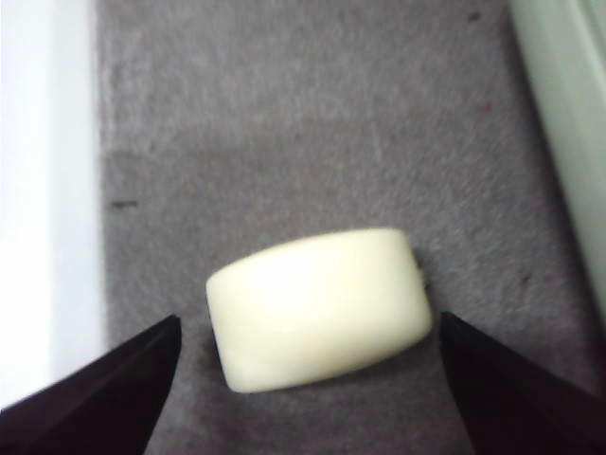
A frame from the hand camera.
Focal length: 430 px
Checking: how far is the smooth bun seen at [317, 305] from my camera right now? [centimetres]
10.5 centimetres

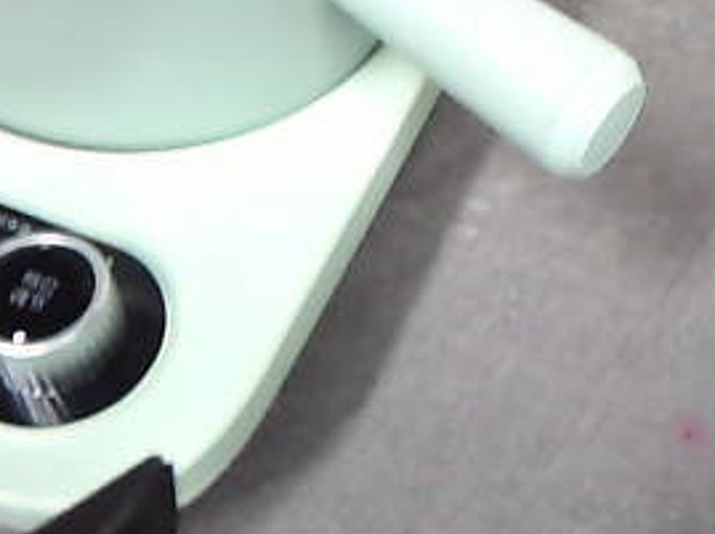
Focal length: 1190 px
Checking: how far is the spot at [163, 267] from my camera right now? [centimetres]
30.5 centimetres

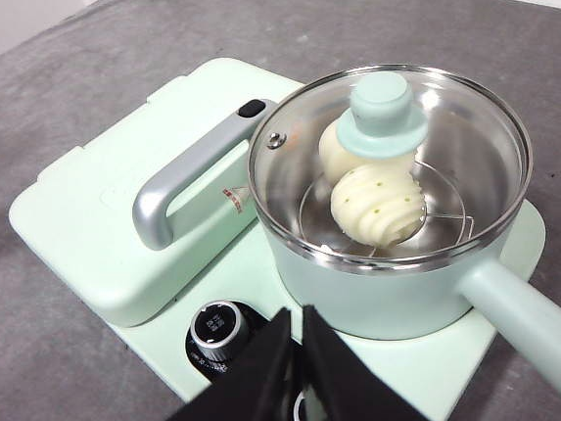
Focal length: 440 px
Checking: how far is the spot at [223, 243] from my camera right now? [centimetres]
32.8 centimetres

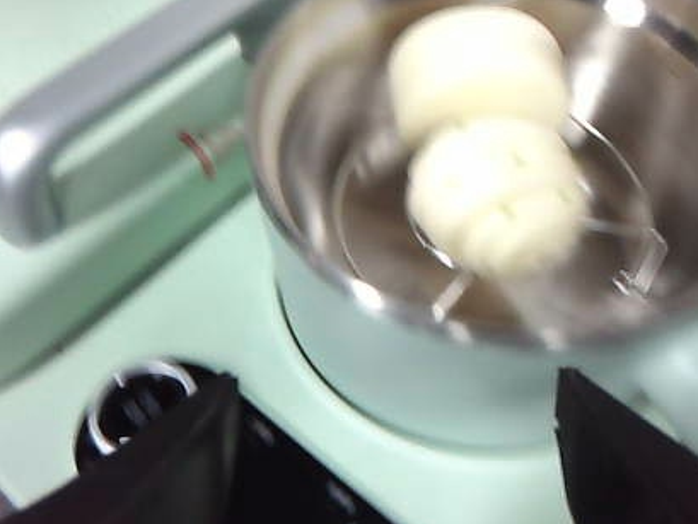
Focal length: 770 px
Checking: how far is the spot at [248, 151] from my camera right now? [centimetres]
20.6 centimetres

